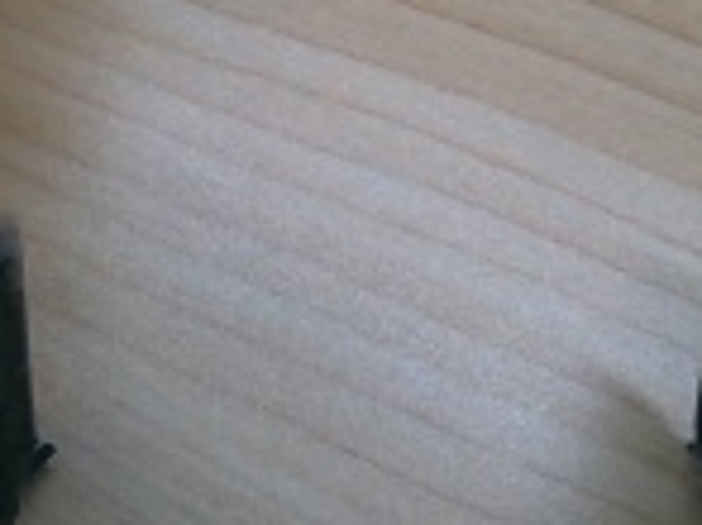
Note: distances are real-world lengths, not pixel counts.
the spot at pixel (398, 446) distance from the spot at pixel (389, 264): 2.1cm
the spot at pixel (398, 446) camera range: 11.0cm
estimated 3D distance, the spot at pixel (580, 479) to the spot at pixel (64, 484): 5.3cm
